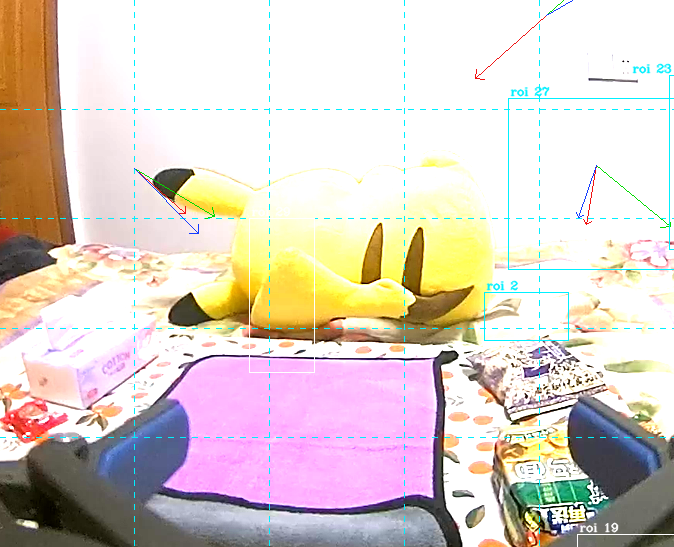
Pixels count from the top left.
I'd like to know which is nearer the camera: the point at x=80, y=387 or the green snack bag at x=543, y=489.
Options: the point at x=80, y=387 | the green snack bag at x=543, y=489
the green snack bag at x=543, y=489
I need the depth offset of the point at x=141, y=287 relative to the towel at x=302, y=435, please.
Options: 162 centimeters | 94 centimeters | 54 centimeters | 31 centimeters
54 centimeters
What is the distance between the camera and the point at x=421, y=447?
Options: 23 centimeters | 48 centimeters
48 centimeters
